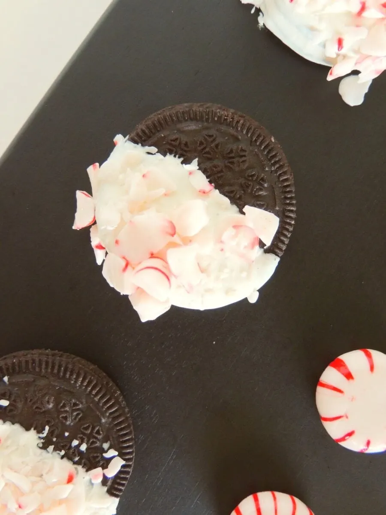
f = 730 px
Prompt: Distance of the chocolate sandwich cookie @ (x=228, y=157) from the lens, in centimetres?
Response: 16.9 centimetres.

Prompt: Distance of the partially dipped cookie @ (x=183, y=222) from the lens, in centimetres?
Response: 14.8 centimetres.

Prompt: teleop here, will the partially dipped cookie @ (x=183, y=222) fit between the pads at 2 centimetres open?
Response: No.

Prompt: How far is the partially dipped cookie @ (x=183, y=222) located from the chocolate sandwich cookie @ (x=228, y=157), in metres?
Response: 0.028 metres.

